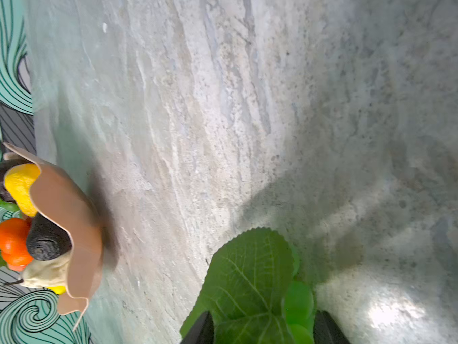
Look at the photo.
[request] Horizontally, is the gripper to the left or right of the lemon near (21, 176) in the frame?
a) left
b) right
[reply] b
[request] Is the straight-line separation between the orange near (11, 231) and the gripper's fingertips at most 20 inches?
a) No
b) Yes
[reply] b
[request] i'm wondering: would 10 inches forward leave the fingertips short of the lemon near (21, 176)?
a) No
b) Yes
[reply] a
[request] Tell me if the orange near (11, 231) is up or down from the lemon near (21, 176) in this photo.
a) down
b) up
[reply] a
